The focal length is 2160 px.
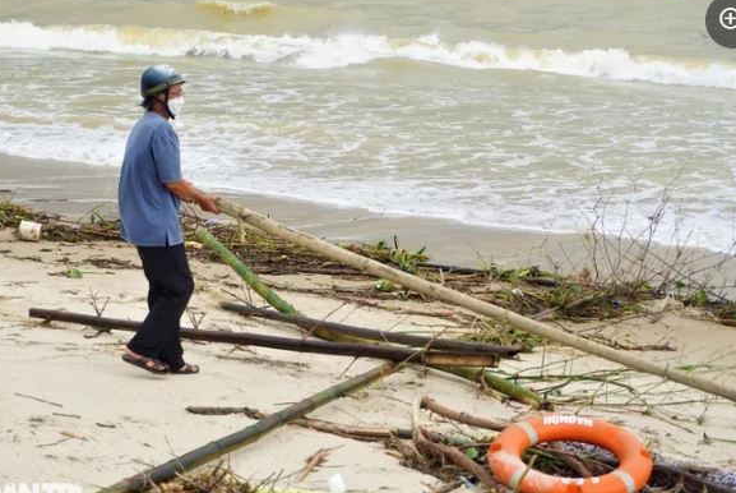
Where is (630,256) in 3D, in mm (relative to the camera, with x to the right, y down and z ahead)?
(2025, 74, 16607)

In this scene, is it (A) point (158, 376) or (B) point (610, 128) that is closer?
(A) point (158, 376)

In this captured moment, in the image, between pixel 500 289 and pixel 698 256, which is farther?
pixel 698 256

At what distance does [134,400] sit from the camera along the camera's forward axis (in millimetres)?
9068

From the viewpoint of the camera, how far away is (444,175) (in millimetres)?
22391

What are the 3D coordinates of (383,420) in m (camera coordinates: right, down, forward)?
(0.07, 0.74, 9.15)

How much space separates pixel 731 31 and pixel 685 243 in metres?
31.3

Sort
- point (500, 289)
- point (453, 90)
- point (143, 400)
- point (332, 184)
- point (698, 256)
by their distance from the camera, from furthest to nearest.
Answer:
1. point (453, 90)
2. point (332, 184)
3. point (698, 256)
4. point (500, 289)
5. point (143, 400)

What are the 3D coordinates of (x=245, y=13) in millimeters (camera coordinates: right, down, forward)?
(-3078, -5852, 54191)

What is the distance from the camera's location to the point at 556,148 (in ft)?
81.3

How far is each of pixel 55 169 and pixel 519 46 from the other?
22.4 metres

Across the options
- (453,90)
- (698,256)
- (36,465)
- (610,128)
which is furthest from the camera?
(453,90)

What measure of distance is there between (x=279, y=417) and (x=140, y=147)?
179 centimetres

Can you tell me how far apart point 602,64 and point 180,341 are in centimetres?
3130

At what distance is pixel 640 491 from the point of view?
7831mm

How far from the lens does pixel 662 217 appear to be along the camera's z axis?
18.8 m

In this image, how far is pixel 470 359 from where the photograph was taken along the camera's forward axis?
993cm

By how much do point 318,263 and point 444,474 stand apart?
7.18 m

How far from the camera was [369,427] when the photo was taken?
344 inches

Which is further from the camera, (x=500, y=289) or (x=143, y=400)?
(x=500, y=289)

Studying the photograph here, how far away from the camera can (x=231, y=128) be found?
27.5m

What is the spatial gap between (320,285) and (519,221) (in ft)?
16.4

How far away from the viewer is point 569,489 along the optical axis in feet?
24.7
